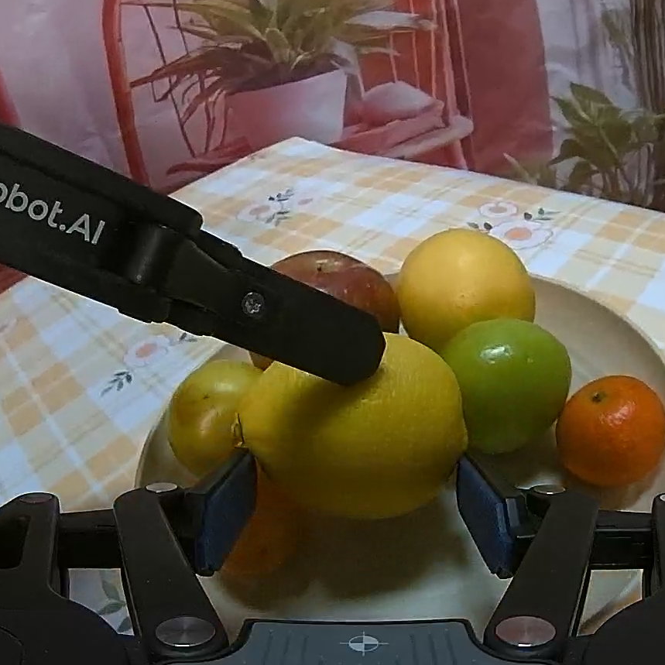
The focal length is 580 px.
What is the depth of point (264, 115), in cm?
63.8
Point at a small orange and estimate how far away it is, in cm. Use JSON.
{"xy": [613, 426], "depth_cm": 16.5}
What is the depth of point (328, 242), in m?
0.384
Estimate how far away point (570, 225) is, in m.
0.342
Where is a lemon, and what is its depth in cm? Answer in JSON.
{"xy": [458, 279], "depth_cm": 21.6}
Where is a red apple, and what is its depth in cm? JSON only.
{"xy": [342, 276], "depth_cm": 21.8}
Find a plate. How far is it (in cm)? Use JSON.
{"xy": [415, 566], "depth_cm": 17.3}
